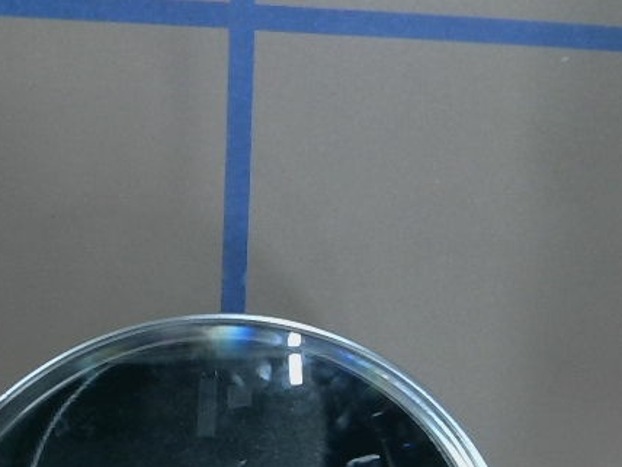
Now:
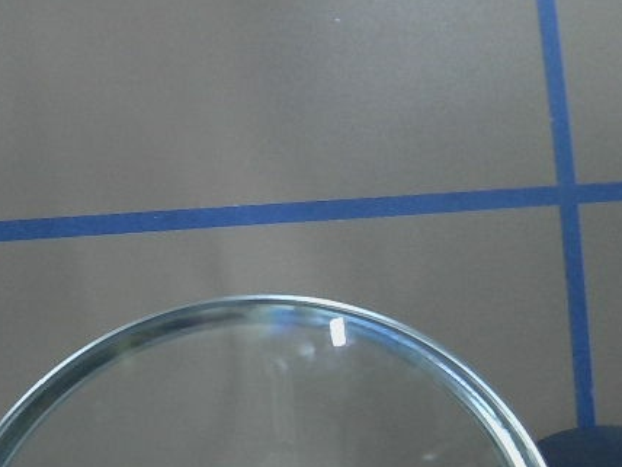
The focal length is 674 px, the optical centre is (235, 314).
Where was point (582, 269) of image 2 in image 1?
[249, 118]
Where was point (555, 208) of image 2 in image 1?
[224, 32]
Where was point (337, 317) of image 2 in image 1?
moved
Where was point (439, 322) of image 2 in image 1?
[49, 163]
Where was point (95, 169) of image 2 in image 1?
out of view
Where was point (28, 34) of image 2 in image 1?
out of view
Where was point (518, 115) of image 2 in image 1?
out of view
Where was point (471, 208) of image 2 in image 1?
[108, 18]
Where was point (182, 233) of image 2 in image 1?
out of view
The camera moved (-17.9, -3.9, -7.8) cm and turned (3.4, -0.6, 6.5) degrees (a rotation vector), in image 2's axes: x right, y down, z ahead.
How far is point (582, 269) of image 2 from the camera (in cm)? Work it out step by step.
Same point in image 1: (249, 118)
Lens distortion: small
Without the rotation = (249, 118) rotated by (-3.4, 0.6, -6.5) degrees = (236, 160)
Disparity in x = 236 - 582 = -346 px
Pixels from centre = 236 - 235 = 1 px
Depth = (focal length * move right - pixels from centre * move ahead) / disparity = (674 * (-17.9) - 1 * (-7.8)) / (-346) = (-12064.6 - (-7.8)) / (-346) = -12056.8 / (-346) = 34.8 cm
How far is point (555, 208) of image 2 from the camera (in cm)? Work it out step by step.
Same point in image 1: (224, 32)
Lens distortion: small
Without the rotation = (224, 32) rotated by (-3.4, 0.6, -6.5) degrees = (202, 80)
Disparity in x = 202 - 555 = -353 px
Pixels from centre = 202 - 235 = -33 px
Depth = (focal length * move right - pixels from centre * move ahead) / disparity = (674 * (-17.9) - (-33) * (-7.8)) / (-353) = (-12064.6 - 257.4) / (-353) = -12322 / (-353) = 34.9 cm
